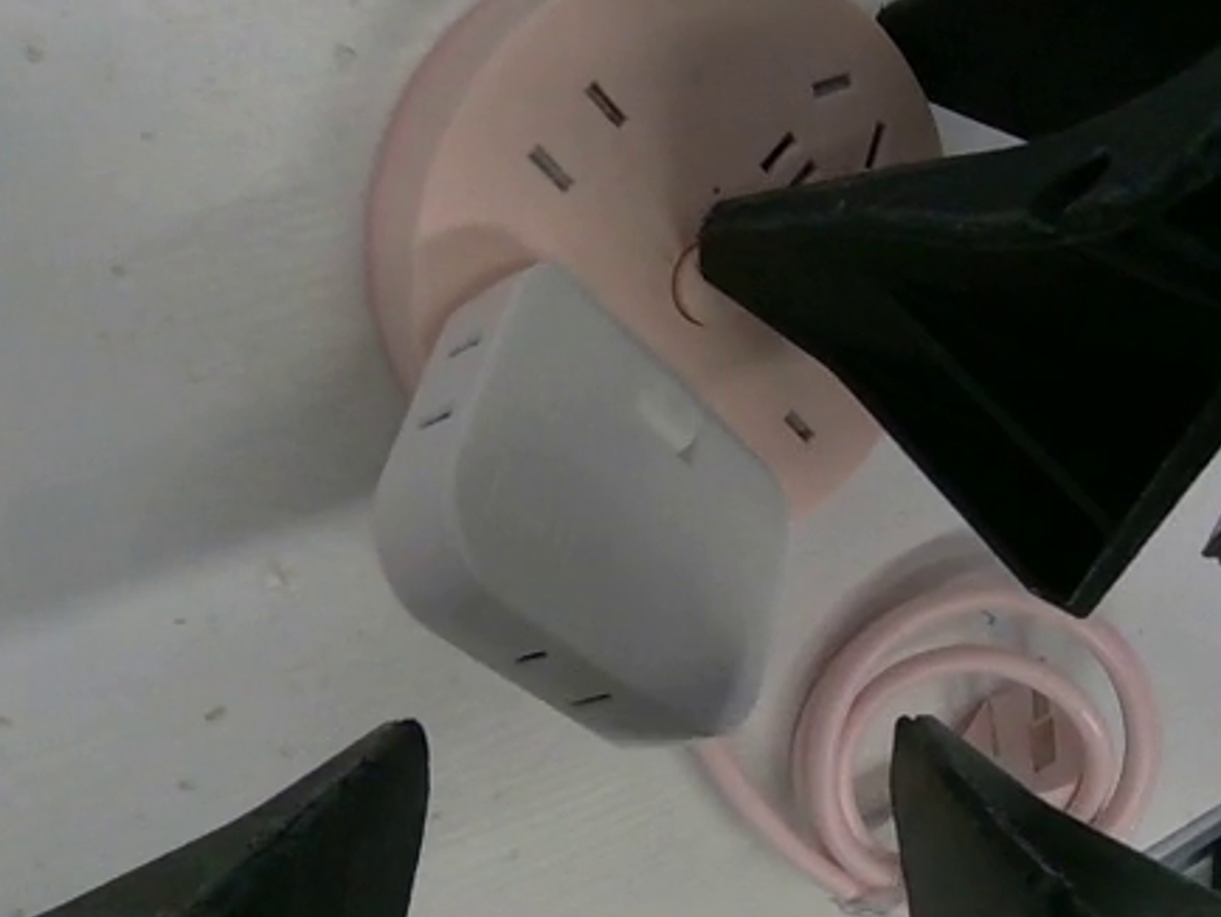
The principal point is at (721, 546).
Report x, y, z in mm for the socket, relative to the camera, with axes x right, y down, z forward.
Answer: (-15, -66, 163)
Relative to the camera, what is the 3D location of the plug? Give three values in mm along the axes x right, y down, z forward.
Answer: (-19, -3, 148)
